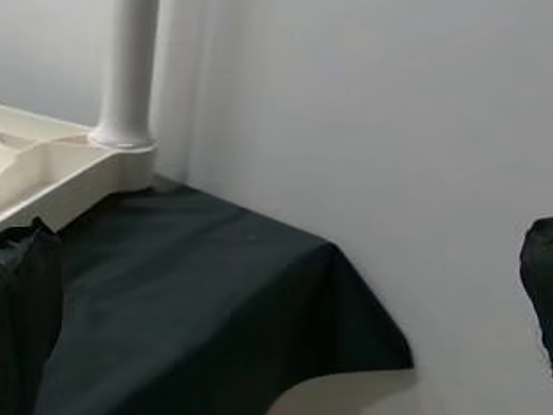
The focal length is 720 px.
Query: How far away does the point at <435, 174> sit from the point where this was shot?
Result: Around 0.489 m
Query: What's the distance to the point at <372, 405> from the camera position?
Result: Around 0.560 m
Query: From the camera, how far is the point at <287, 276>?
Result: Around 0.471 m
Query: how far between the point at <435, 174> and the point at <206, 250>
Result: Around 0.163 m
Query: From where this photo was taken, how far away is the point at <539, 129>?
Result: Around 0.452 m
